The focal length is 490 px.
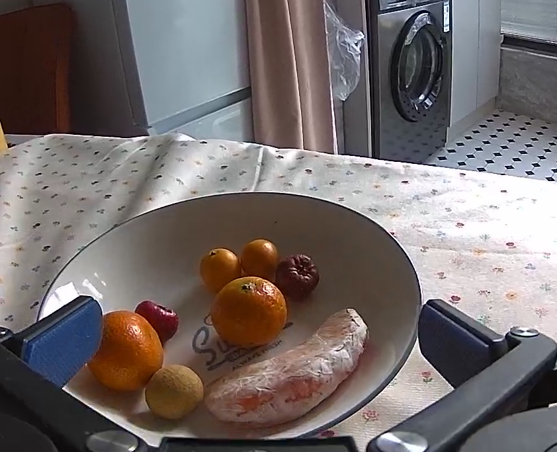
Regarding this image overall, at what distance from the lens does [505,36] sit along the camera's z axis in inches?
95.06

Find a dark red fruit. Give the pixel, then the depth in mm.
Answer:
(298, 276), 284 mm

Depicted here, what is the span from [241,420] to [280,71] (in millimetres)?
1134

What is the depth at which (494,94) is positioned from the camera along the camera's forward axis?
8.070 ft

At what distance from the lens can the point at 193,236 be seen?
333 millimetres

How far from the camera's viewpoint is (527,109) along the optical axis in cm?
241.4

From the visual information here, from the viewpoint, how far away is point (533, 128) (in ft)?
7.51

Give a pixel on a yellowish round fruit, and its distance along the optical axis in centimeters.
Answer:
(174,392), 21.6 centimeters

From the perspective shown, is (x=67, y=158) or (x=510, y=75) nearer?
(x=67, y=158)

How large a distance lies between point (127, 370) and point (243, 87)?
1.10 metres

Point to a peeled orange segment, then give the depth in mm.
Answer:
(290, 375), 215 mm

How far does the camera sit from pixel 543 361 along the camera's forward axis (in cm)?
8.0

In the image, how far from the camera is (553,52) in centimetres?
224.7

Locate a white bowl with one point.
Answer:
(244, 207)

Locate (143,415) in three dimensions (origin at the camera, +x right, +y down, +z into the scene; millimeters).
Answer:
(-64, 93, 221)

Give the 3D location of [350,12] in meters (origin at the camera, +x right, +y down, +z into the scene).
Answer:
(0.240, -0.686, 1.477)

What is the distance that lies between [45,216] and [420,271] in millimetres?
327

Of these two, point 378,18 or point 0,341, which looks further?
point 378,18

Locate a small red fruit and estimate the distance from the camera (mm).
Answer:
(156,317), 262 mm

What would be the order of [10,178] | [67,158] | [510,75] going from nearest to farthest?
[10,178], [67,158], [510,75]

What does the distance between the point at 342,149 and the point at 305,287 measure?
1.42 meters

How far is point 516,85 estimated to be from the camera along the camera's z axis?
7.895 ft
